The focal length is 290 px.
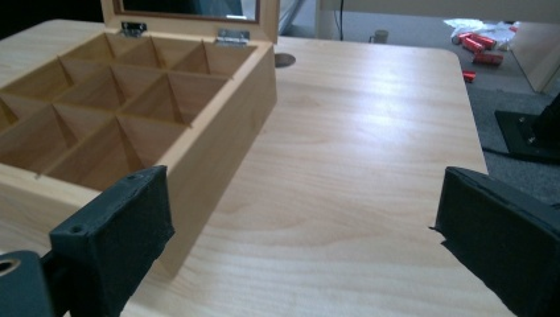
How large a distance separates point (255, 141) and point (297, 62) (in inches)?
7.09

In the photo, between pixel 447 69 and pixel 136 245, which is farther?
pixel 447 69

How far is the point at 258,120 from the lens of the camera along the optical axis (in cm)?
30.4

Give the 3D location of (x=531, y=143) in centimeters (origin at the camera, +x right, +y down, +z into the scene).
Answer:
(101.8, -6.0, 115.0)

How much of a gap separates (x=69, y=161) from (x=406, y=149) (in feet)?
0.934

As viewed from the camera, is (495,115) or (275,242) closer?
(275,242)

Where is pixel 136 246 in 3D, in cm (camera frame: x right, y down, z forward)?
(-3.5, 2.2, 7.1)

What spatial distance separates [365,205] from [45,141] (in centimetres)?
27.8

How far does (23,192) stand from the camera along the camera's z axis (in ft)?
0.597

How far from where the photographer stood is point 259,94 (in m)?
0.296

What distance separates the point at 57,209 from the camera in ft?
0.598

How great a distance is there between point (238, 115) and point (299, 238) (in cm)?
11.8

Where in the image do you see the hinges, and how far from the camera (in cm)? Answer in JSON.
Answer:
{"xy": [230, 36], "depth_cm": 31.5}

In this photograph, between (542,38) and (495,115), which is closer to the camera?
(495,115)

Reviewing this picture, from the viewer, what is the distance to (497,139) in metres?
1.213

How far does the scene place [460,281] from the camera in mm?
192

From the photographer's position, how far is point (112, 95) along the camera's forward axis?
29.7cm

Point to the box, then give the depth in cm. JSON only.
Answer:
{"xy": [218, 124], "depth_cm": 22.5}

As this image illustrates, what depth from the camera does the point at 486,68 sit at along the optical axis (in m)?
1.644

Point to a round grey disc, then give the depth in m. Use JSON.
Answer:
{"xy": [284, 60], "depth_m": 0.430}
